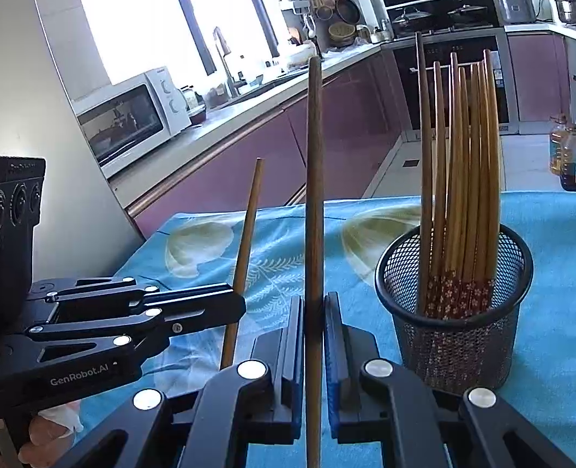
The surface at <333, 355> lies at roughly 8.6 centimeters from the camera.
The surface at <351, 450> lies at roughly 18.5 centimeters from the camera.
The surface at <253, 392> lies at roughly 7.4 centimeters from the camera.
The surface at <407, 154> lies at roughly 225.4 centimeters from the camera.
